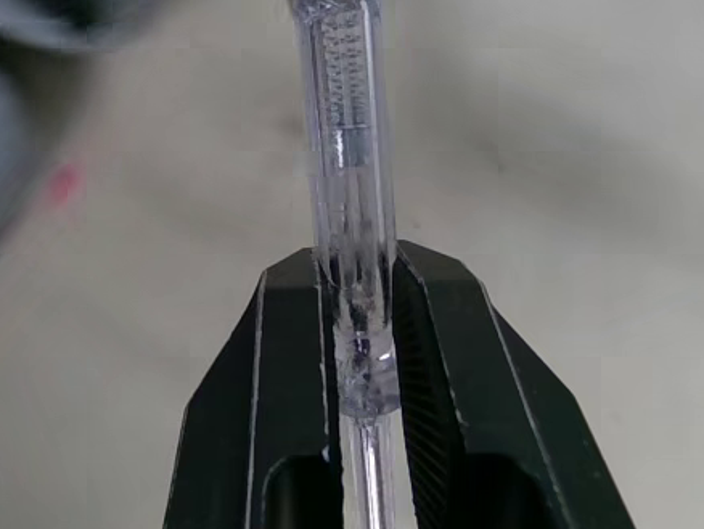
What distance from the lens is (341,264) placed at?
9.6 centimetres

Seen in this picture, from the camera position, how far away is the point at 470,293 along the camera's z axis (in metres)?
0.077

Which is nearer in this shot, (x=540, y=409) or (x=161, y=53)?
(x=540, y=409)

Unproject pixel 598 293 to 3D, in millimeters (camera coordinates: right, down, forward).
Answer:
(48, 6, 129)

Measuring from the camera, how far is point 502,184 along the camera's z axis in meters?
0.128

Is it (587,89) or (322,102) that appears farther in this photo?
(587,89)

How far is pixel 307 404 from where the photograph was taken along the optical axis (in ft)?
0.205

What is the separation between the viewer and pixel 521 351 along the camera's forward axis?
7.1cm

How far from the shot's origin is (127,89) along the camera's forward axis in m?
0.123

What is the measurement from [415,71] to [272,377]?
0.082 metres

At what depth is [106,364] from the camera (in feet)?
0.405

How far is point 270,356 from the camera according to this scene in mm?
68

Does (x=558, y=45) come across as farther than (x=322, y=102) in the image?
Yes

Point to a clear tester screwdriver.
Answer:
[341, 84]

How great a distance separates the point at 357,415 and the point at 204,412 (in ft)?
0.125

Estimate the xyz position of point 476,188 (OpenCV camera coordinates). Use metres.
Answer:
(0.024, -0.015, 0.127)

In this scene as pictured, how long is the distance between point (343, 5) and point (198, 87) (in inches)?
1.78

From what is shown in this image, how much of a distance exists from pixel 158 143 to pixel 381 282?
58 millimetres
